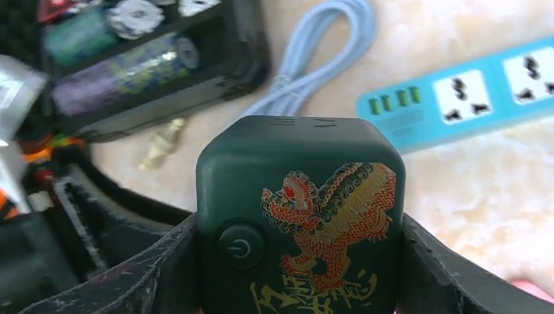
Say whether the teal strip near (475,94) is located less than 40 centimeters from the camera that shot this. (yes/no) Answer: yes
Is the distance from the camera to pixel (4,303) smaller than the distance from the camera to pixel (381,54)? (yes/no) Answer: yes
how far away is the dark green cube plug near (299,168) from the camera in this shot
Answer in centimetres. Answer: The camera is separated from the dark green cube plug near (299,168) by 11.8 centimeters.
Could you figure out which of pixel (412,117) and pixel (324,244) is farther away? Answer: Between pixel (412,117) and pixel (324,244), the greater distance from the camera belongs to pixel (412,117).
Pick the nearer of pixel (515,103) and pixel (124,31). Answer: Looking at pixel (515,103) and pixel (124,31), the camera sits closer to pixel (515,103).
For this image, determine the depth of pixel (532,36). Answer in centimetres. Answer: The distance from the camera to pixel (532,36) is 32.0 centimeters.
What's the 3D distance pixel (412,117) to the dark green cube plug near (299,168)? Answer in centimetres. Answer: distance from pixel (412,117) to the dark green cube plug near (299,168) is roughly 22.7 centimeters
